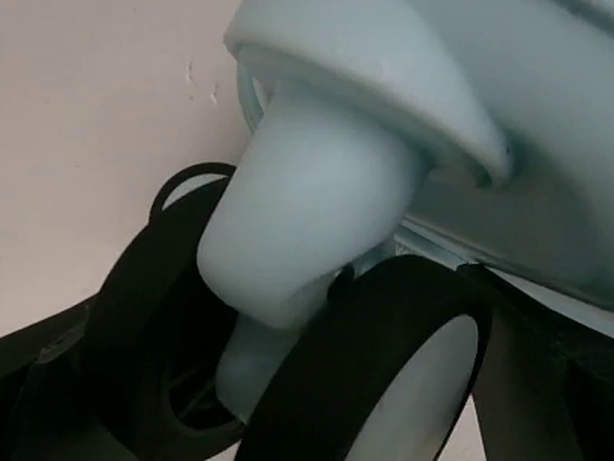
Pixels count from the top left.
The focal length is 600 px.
**what depth is the surface at (344, 46) at
A rough figure will do. Write numbers in words.**
Three inches

**Which sits closer to the camera, the shell at (575, 65) or the surface at (23, 241), in this frame?**
The shell at (575, 65)

**distance the shell at (575, 65) and the surface at (222, 281)
A rough figure will do. Write numbers in words.**
Two inches

**Distance from camera to the surface at (563, 70): does it exceed 2 inches? Answer yes or no.**
Yes

